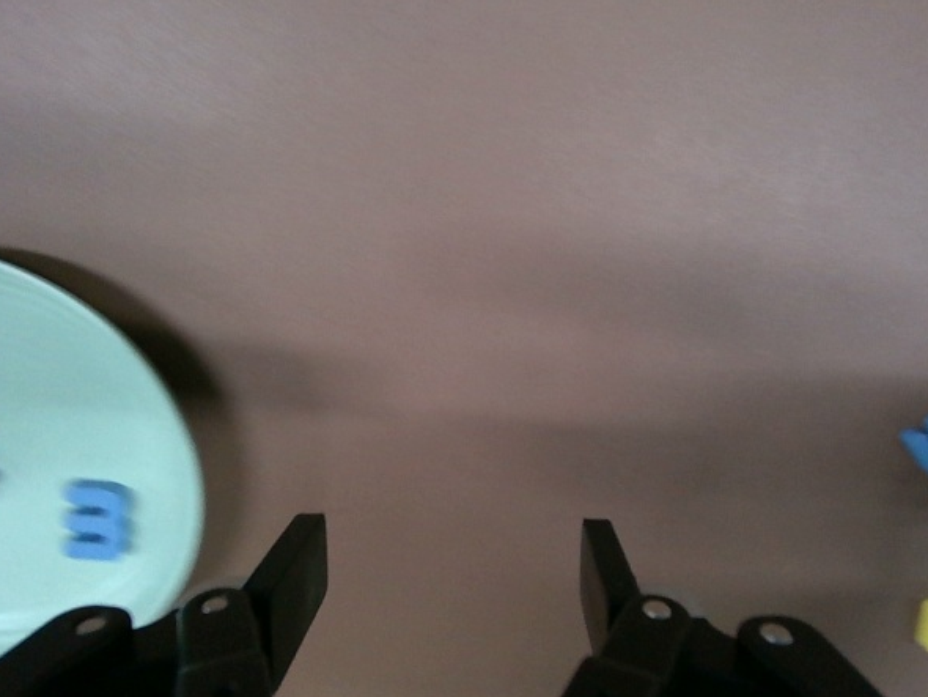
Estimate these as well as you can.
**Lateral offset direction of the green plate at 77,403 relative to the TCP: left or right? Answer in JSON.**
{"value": "left"}

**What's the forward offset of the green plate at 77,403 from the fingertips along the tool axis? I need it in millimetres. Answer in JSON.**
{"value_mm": 97}

